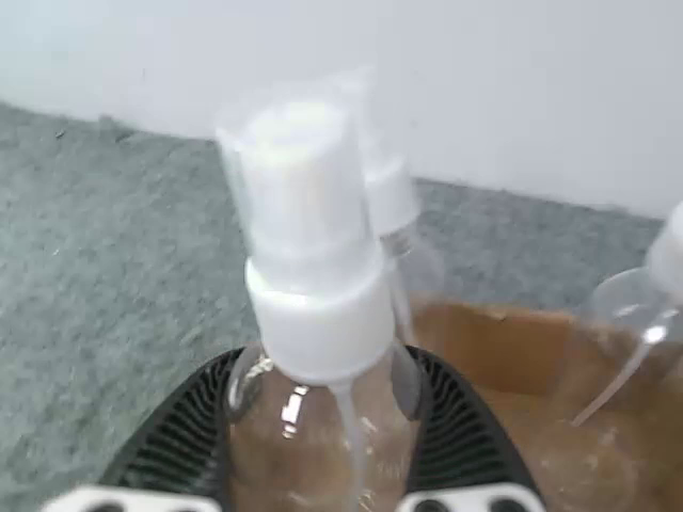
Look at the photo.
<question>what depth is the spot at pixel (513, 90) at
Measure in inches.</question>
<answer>12.5 inches</answer>
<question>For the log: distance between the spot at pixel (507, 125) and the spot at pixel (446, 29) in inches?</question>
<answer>3.0 inches</answer>
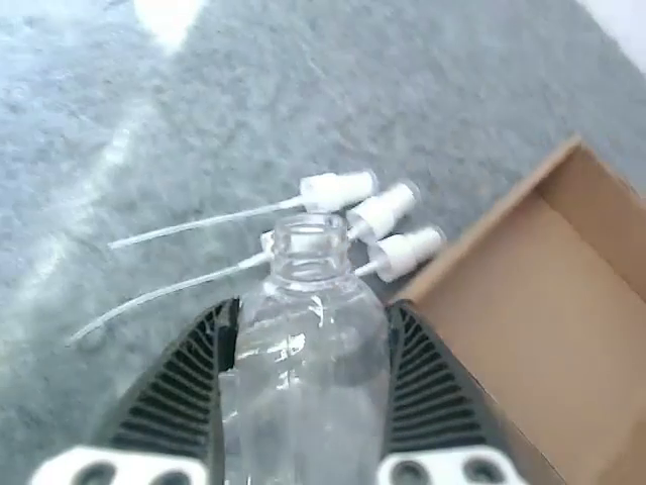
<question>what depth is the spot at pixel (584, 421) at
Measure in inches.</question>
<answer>10.9 inches</answer>
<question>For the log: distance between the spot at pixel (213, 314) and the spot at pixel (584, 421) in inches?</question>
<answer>10.1 inches</answer>
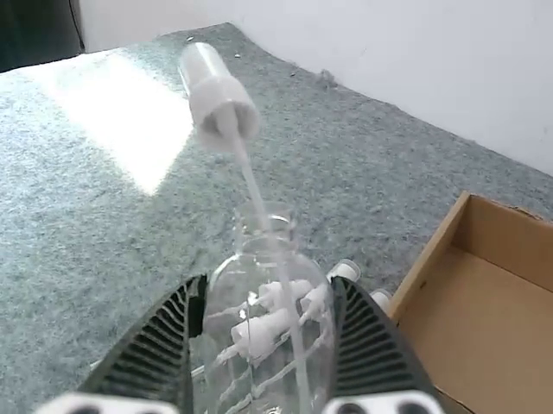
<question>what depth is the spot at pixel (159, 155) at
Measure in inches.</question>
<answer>16.7 inches</answer>
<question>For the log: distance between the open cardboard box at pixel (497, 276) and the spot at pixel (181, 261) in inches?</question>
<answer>10.8 inches</answer>
